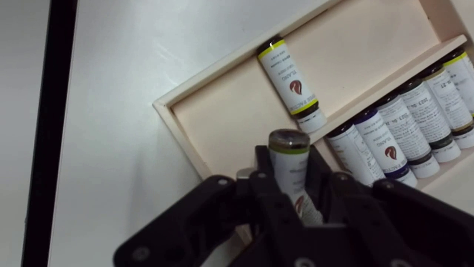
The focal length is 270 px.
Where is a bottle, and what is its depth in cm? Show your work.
Location: (298, 97)
Edge pixels: (267, 41), (316, 129)
Size in the image = sqrt((316 - 267)^2 + (129 - 41)^2) = 101 px
True size ≈ 8.1 cm
Depth = focal length * true size / size in the image = 270 * 8.1 / 101 = 21.7 cm
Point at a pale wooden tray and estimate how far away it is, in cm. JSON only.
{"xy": [364, 45], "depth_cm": 24.7}
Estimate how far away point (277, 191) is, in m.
0.114
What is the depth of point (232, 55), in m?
0.208
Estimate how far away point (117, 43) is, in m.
0.225
